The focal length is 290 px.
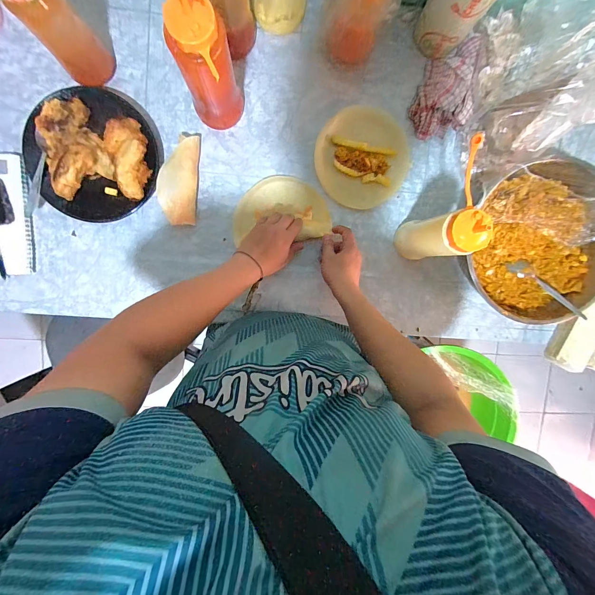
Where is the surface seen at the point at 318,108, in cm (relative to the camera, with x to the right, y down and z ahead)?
(4.0, -36.0, 56.2)

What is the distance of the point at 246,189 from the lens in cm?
56.6

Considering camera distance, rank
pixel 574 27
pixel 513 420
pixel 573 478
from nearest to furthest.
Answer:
pixel 574 27 < pixel 513 420 < pixel 573 478

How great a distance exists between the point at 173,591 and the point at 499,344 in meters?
1.73

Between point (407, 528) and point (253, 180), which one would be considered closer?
point (407, 528)

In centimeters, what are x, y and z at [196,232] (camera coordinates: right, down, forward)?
(-19.6, -12.5, 57.0)

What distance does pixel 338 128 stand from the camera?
1.848 ft

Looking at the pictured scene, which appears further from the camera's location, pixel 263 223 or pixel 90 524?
pixel 263 223

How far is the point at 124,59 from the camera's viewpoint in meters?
0.52

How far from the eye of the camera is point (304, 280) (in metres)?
0.59

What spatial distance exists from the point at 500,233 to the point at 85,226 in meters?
0.78

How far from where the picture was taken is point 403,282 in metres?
0.62

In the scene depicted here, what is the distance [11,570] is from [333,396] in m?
0.22

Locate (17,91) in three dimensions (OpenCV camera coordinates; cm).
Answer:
(-48.6, -35.8, 51.2)

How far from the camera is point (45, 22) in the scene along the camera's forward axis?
15.60 inches

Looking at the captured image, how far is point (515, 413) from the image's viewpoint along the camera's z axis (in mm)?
775

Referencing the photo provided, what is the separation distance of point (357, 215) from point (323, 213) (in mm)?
69

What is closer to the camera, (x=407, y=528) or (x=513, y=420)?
(x=407, y=528)

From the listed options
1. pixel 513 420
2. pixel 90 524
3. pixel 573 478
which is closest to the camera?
pixel 90 524

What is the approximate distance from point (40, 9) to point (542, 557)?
2.415 ft

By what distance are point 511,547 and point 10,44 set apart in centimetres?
91.3

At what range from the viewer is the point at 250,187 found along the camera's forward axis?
0.57 m

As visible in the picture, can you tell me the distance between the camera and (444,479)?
199mm
